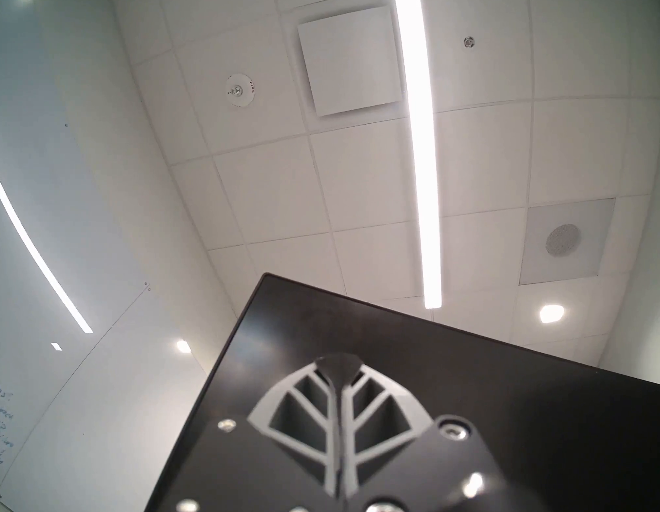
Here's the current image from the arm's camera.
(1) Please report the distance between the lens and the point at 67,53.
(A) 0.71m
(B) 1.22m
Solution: B
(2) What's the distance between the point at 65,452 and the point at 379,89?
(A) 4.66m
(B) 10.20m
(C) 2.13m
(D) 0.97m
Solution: C
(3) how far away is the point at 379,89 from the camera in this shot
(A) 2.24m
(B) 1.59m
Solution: B
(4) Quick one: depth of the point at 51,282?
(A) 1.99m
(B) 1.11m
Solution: B
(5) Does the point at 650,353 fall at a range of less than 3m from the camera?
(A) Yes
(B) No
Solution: A
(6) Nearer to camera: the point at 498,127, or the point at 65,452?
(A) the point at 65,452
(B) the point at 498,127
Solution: A
